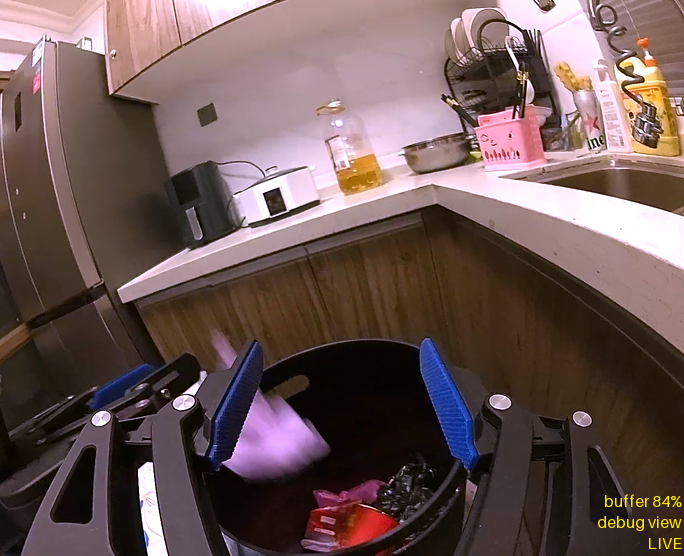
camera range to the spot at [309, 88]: 106.6 cm
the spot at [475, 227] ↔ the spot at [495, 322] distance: 19.1 cm
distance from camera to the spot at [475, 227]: 52.8 cm
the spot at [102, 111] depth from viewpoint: 73.3 cm
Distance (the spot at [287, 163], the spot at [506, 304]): 100.9 cm
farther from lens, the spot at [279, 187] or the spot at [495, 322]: the spot at [279, 187]
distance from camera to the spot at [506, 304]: 46.3 cm
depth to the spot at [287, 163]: 116.9 cm
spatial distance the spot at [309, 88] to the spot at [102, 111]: 85.1 cm
